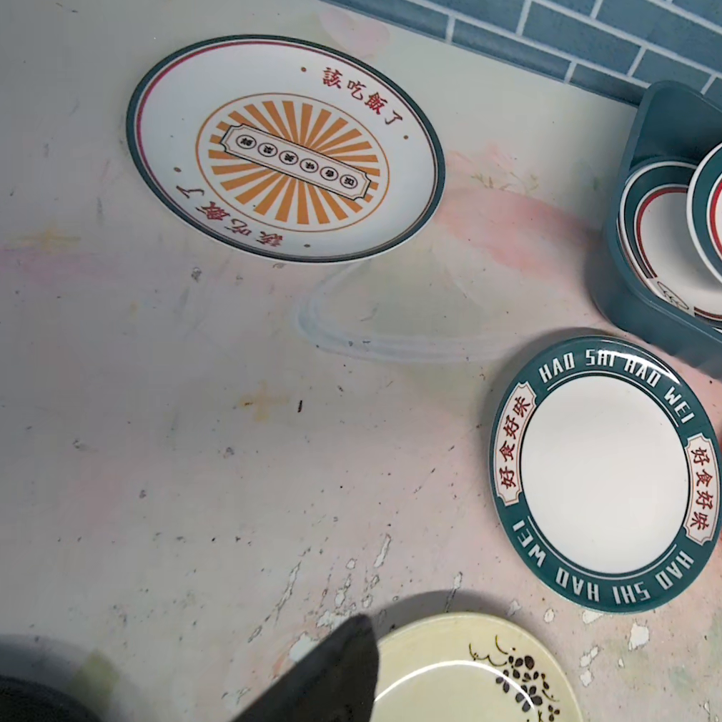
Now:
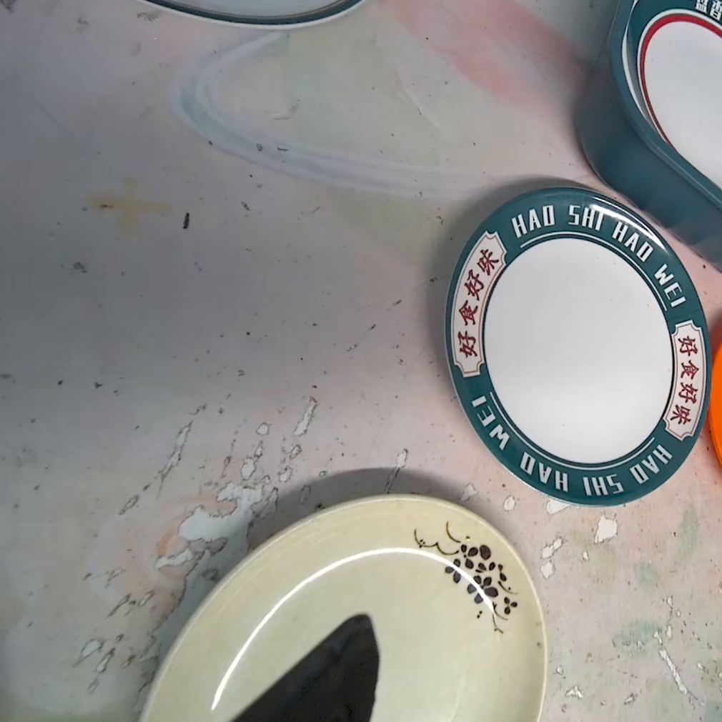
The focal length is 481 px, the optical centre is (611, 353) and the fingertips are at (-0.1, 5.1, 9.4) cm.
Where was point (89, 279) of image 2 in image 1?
[235, 459]
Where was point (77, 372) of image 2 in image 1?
[224, 530]
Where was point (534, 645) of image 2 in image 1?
out of view
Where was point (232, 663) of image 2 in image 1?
out of view
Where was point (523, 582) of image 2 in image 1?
[564, 690]
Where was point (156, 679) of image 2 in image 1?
out of view
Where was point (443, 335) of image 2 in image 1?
[488, 472]
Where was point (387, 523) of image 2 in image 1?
[447, 639]
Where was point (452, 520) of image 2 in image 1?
[500, 633]
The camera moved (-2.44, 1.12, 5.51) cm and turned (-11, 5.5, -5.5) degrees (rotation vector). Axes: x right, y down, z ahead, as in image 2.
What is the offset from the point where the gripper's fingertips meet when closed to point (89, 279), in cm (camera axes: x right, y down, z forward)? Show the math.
In image 1: (235, 459)
Lens distortion: small
Without the rotation = (235, 459) rotated by (11, -5.5, 5.5) degrees = (157, 329)
Parallax in x = 157 − 89 = 68 px
Pixels from centre = 157 − 611 = -454 px
Depth = (focal length × move right − pixels from centre × move ahead) ÷ parallax = (481 × (-2.44) − (-454) × 5.51) ÷ 68 = (-1173.64 − (-2501.54)) ÷ 68 = 1327.9 ÷ 68 = 19.5 cm
Right of the camera = (x − centre x) × depth ÷ focal length = (89 − 611) × 19.5 ÷ 481 = -21.2 cm
Down from the camera = (y − centre y) × depth ÷ focal length = (279 − 353) × 19.5 ÷ 481 = -3.0 cm
From the fingertips = (right, down, depth) − fingertips = (-21.2, -3.0, 19.5) − (-0.1, 5.1, 9.4) = (-21.1, -8.1, 10.1) cm
Is that point where the fingertips would close? no
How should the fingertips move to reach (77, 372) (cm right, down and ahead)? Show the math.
In image 1: (224, 530)
Lens distortion: small
Without the rotation = (224, 530) rotated by (11, -5.5, 5.5) degrees = (150, 401)
Parallax in x = 150 − 77 = 73 px
Pixels from centre = 150 − 611 = -461 px
Depth = (focal length × move right − pixels from centre × move ahead) ÷ parallax = (481 × (-2.44) − (-461) × 5.51) ÷ 73 = (-1173.64 − (-2540.11)) ÷ 73 = 1366.47 ÷ 73 = 18.7 cm
Right of the camera = (x − centre x) × depth ÷ focal length = (77 − 611) × 18.7 ÷ 481 = -20.8 cm
Down from the camera = (y − centre y) × depth ÷ focal length = (372 − 353) × 18.7 ÷ 481 = 0.7 cm
From the fingertips = (right, down, depth) − fingertips = (-20.8, 0.7, 18.7) − (-0.1, 5.1, 9.4) = (-20.7, -4.4, 9.3) cm
Is that point where the fingertips would close? no
